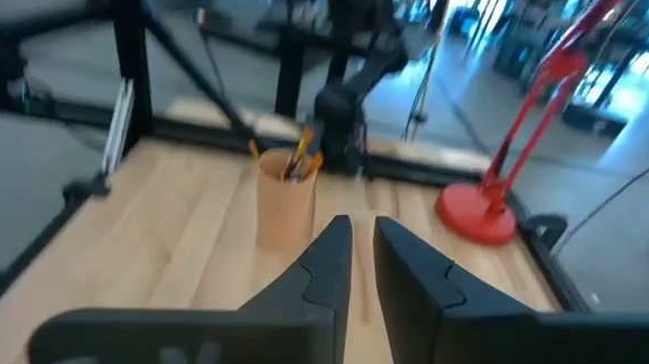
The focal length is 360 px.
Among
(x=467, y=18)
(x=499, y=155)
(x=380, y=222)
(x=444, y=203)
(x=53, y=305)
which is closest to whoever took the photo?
(x=380, y=222)

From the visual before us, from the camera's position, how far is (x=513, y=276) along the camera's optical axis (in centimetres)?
56.8

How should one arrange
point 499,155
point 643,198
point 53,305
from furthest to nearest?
point 643,198, point 499,155, point 53,305

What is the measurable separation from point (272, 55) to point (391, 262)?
44.72 inches

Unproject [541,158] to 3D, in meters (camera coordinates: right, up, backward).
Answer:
(1.819, 0.196, -2.971)

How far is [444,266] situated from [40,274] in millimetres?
506

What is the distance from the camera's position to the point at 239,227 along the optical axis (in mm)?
543

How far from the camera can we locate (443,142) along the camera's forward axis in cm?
287.0

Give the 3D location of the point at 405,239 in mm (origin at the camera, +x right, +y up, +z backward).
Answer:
(20, -14, -88)

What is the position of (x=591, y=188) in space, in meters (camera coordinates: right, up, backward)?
(2.047, -0.051, -2.703)

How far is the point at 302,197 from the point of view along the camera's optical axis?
468 mm

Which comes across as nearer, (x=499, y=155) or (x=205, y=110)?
(x=499, y=155)

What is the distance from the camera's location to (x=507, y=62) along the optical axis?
468.7 cm

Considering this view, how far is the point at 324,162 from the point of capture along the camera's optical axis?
702 mm

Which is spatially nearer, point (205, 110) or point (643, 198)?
point (205, 110)

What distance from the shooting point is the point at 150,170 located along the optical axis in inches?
24.14

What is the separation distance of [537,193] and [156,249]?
8.706 feet

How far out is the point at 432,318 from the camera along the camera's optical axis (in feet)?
0.199

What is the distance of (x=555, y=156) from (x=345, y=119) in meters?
3.122

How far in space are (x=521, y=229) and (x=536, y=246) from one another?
1.77 inches

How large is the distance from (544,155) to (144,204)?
10.840 ft

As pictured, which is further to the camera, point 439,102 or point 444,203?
point 439,102

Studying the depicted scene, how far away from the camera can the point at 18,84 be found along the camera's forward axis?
648mm
